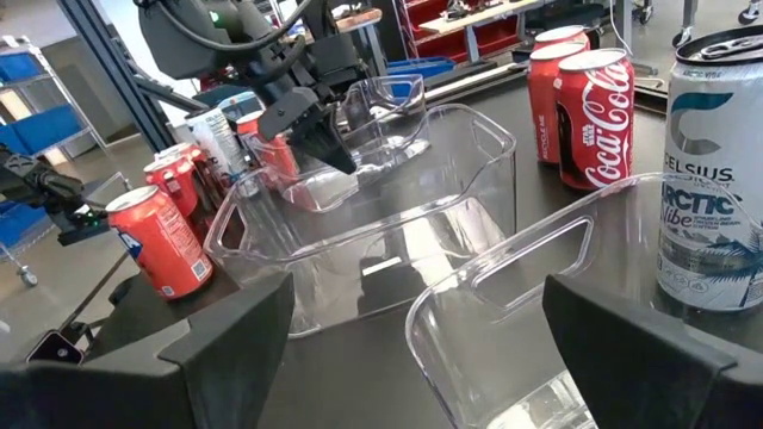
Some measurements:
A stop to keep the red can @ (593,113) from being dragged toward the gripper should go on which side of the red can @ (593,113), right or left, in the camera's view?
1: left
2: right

1

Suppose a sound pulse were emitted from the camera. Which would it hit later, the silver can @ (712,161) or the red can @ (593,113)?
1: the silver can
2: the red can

2

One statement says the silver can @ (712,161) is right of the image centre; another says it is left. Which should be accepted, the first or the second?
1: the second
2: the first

2

